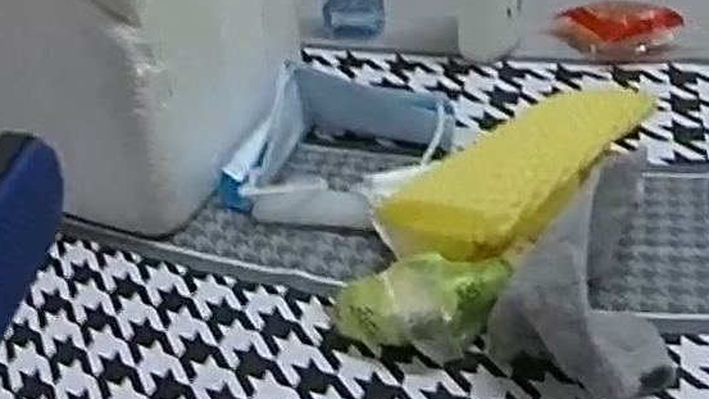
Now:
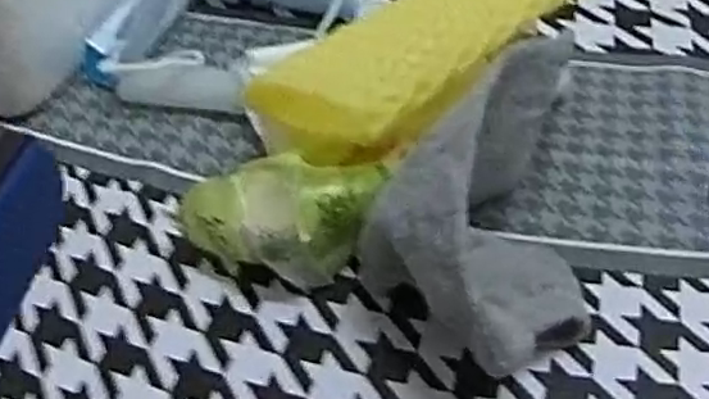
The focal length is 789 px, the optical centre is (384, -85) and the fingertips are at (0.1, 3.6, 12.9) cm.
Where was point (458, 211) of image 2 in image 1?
[580, 282]
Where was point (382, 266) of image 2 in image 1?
[511, 335]
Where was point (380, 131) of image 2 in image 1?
[507, 230]
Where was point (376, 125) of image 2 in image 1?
[505, 225]
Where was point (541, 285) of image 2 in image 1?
[637, 343]
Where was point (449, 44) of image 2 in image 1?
[552, 161]
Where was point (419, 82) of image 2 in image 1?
[534, 191]
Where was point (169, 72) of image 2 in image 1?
[298, 195]
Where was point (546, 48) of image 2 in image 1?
[627, 160]
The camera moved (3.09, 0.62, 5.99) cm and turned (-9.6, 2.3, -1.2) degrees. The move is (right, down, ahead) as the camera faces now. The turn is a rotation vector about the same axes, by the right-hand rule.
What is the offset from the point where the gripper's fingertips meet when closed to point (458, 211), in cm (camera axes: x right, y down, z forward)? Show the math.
Match in image 1: (580, 282)
Lens distortion: too large to triangulate
Estimated depth ≈ 16.9 cm
Right of the camera ≈ 1.7 cm
Down from the camera ≈ 6.7 cm
From the fingertips = (right, down, depth) − fingertips = (1.7, 6.7, 16.9) − (0.1, 3.6, 12.9) = (1.6, 3.1, 4.0) cm
Between the fingers? no
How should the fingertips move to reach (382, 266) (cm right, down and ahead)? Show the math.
Match in image 1: (511, 335)
Lens distortion: too large to triangulate
Estimated depth ≈ 21.1 cm
Right of the camera ≈ 0.0 cm
Down from the camera ≈ 10.1 cm
From the fingertips = (right, down, depth) − fingertips = (0.0, 10.1, 21.1) − (0.1, 3.6, 12.9) = (-0.1, 6.5, 8.2) cm
Between the fingers? no
